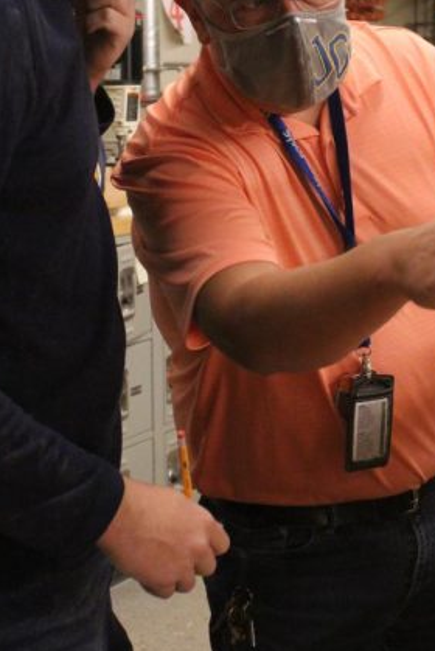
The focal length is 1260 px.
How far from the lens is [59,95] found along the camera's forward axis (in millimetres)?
1088

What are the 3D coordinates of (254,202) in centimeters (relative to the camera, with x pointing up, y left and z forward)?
(14, -4, 139)

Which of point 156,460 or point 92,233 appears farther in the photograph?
point 156,460

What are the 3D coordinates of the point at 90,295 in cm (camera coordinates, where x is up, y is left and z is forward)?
(3, 12, 117)

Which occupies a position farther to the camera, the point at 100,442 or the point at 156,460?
the point at 156,460

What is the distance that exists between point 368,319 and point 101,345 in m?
0.25

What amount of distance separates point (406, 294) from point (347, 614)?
0.53 m

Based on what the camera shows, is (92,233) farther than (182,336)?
No

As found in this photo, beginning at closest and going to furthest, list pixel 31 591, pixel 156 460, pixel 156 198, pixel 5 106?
pixel 5 106, pixel 31 591, pixel 156 198, pixel 156 460

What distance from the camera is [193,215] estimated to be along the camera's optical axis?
1.34 meters

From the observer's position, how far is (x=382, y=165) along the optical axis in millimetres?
1441

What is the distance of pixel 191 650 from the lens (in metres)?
3.20

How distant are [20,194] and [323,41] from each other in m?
0.48

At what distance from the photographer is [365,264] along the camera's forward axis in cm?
108

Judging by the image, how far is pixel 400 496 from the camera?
146 centimetres

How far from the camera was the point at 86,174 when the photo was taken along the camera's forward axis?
1.14 meters

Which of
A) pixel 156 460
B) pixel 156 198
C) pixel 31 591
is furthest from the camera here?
pixel 156 460

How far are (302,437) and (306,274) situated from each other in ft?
0.94

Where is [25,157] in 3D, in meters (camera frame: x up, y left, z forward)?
(0.14, 0.16, 1.07)

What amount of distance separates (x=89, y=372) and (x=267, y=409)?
0.28 m

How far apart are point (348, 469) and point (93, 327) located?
0.36 m

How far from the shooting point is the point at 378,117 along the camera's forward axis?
146 centimetres

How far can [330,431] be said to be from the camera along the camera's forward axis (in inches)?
55.0
